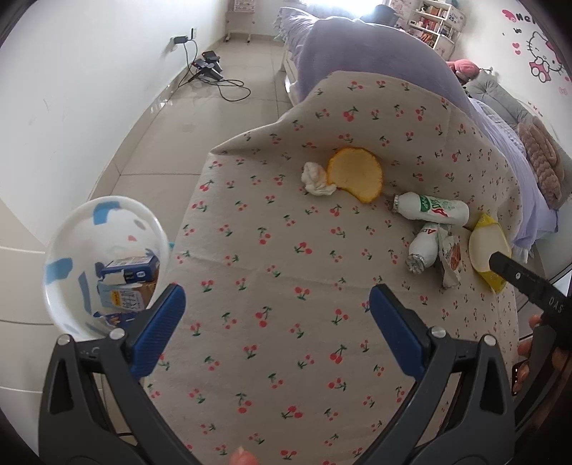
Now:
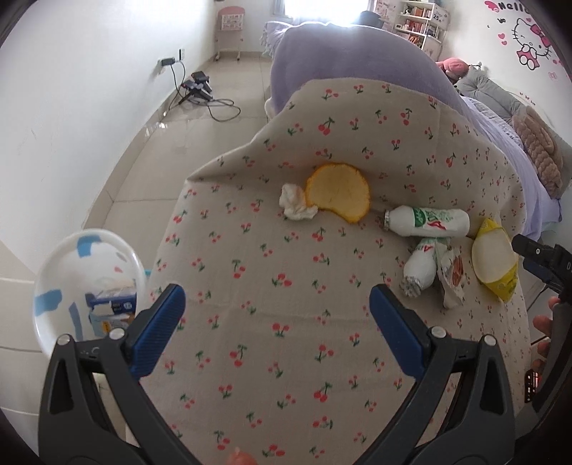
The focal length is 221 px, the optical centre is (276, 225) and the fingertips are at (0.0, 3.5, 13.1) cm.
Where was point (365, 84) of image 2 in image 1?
[387, 80]
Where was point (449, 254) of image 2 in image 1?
[449, 239]
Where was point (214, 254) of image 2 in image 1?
[241, 221]
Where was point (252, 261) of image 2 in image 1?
[276, 230]
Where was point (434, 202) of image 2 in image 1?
[438, 192]
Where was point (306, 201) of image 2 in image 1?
[327, 180]
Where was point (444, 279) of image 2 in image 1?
[444, 260]
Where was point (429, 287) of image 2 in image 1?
[431, 266]
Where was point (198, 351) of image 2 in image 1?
[225, 312]
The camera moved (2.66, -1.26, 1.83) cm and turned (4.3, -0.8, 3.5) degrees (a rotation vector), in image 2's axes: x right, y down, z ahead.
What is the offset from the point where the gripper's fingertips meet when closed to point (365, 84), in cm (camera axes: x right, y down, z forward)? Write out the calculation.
Match in image 1: (387, 80)
Lens distortion: too large to triangulate
Depth ≈ 17.5 cm
Right of the camera ≈ 9.0 cm
Down from the camera ≈ -14.1 cm
From the fingertips = (right, down, depth) − fingertips = (9.0, -14.1, 17.5) − (0.0, 3.5, 13.1) = (9.0, -17.6, 4.4) cm
Between the fingers? no
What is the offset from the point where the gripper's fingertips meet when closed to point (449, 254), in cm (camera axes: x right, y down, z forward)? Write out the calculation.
Match in image 1: (449, 239)
Lens distortion: too large to triangulate
Depth ≈ 18.7 cm
Right of the camera ≈ 19.2 cm
Down from the camera ≈ 3.2 cm
From the fingertips = (right, down, depth) − fingertips = (19.2, 3.2, 18.7) − (0.0, 3.5, 13.1) = (19.2, -0.3, 5.6) cm
Between the fingers? no
